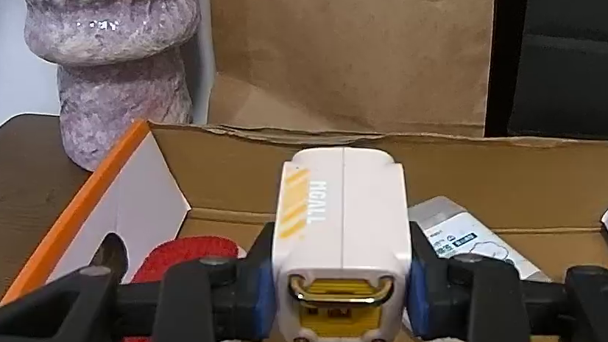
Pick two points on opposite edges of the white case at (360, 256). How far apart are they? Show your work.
True span ≈ 3.0 cm
Edge pixels: (271, 256), (411, 256)
Apparent span = 411 − 271 = 140 px
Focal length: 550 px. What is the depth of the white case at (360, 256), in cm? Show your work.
Distance = focal length × true span ÷ apparent span = 550 × 3.0 ÷ 140 = 11.8 cm
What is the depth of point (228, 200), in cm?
33.5
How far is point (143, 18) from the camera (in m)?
0.334
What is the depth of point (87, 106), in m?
0.358
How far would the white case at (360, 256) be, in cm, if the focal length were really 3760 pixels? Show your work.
Distance = focal length × true span ÷ apparent span = 3760 × 3.0 ÷ 140 = 80.6 cm
